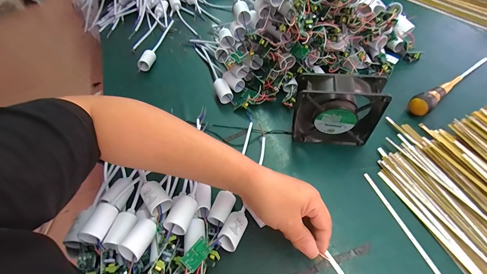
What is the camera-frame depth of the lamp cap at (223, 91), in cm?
48.7
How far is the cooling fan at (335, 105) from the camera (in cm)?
38.2
